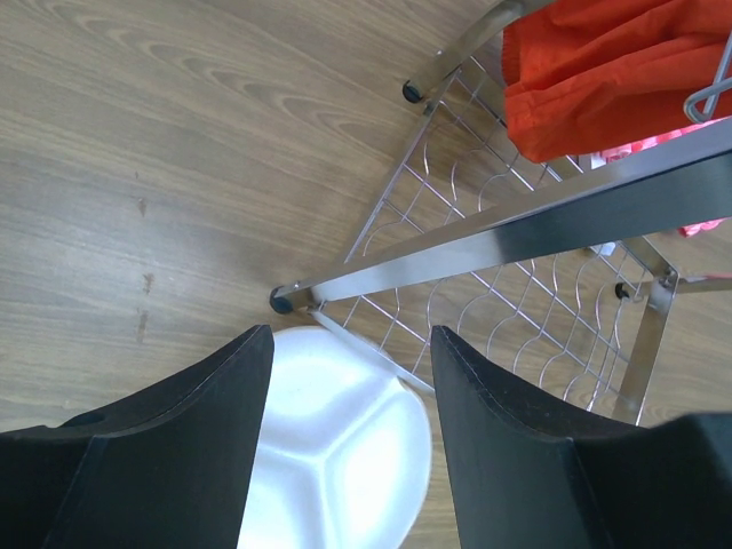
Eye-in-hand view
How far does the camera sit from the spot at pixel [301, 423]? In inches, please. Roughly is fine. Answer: That's 14 in.
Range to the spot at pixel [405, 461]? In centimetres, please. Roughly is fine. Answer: About 39 cm.
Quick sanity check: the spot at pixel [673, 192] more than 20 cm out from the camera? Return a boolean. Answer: False
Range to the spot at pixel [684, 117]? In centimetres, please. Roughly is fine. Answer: About 33 cm from the camera.
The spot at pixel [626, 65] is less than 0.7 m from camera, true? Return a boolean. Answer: True
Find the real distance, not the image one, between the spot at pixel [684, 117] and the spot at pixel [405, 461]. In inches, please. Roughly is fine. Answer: 14 in or so.
